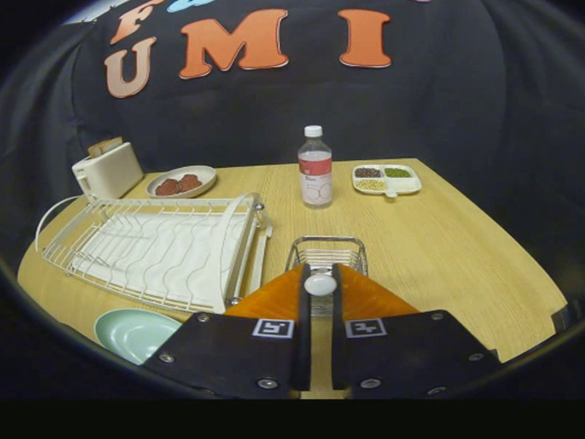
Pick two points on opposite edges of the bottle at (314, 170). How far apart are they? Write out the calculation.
Actual span ≈ 14.6 cm
Edges: (314, 125), (315, 207)
Span in pixels = √((315 − 314)² + (207 − 125)²) = 82 px
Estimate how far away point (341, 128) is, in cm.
59.4
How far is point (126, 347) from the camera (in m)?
0.177
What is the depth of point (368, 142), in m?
0.610
